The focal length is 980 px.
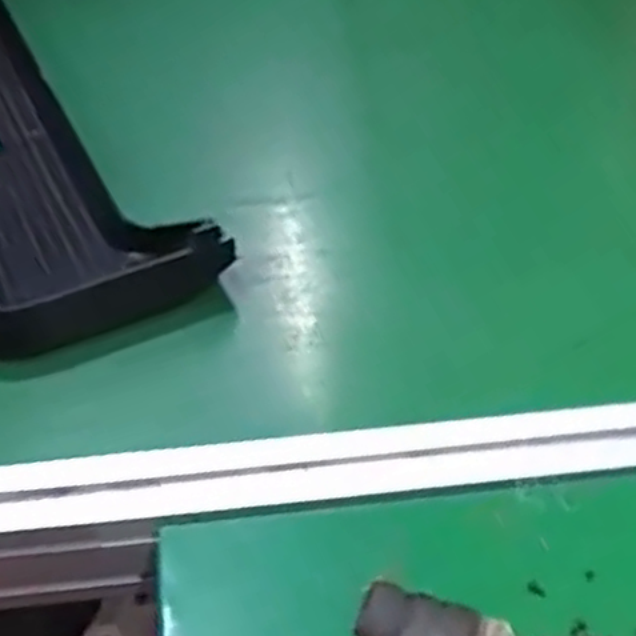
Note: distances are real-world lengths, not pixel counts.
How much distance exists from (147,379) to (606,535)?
0.860ft

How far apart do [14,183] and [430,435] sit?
35.6 cm

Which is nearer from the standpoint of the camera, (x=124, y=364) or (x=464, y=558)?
(x=464, y=558)

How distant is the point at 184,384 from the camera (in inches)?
22.37

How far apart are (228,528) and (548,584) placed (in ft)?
0.51

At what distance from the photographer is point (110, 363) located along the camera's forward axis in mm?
563

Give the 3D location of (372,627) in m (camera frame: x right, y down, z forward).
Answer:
(0.025, 0.140, 0.442)

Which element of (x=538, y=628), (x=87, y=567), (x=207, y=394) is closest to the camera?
(x=538, y=628)

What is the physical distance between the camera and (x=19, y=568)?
50.9 cm

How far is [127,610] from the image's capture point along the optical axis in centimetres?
87.7

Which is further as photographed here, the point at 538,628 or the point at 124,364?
the point at 124,364

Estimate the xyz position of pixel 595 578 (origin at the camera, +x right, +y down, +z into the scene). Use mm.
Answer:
(133, 125, 474)

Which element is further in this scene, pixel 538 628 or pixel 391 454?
pixel 391 454

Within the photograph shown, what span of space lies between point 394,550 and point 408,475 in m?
0.07

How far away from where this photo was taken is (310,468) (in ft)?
1.71

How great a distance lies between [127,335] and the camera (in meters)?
0.57

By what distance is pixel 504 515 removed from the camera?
485mm

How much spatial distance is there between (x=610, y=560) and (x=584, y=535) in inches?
0.64

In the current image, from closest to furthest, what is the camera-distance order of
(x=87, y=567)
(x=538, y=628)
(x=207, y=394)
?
(x=538, y=628), (x=87, y=567), (x=207, y=394)

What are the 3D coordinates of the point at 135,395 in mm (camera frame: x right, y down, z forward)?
(-105, 45, 559)

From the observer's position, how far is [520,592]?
18.32 inches

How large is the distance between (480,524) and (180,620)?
15.2 cm

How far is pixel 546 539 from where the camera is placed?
1.582ft
